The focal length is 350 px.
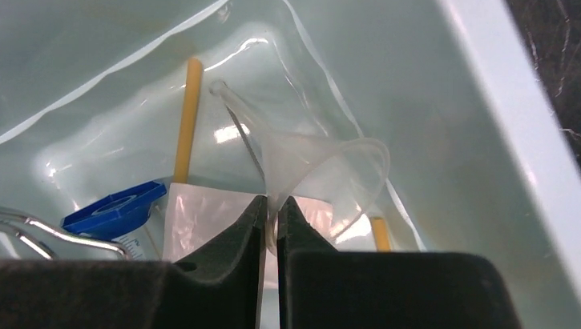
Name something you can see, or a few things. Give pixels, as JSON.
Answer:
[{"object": "clear funnel", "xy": [327, 169]}]

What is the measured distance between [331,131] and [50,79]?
16.6 cm

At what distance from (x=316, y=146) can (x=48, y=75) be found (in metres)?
0.16

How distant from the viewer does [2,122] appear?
203 mm

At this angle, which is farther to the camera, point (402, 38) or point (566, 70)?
point (566, 70)

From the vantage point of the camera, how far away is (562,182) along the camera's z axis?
0.226ft

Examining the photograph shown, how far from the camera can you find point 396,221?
203mm

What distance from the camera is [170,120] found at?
0.20m

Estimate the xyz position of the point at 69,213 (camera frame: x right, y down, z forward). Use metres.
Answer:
(-0.130, 0.029, 0.203)

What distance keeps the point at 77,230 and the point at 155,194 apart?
39 millimetres

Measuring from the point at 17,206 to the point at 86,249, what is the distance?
4.2 centimetres

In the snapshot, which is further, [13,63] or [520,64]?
[13,63]

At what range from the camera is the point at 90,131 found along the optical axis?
0.636 ft

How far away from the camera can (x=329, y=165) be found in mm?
207

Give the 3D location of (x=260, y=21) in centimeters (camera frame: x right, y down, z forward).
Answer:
(-1.6, -7.4, 17.9)

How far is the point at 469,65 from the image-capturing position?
0.07m

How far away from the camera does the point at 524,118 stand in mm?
66

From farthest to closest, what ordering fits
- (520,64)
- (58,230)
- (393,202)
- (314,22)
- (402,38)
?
(393,202)
(58,230)
(314,22)
(402,38)
(520,64)
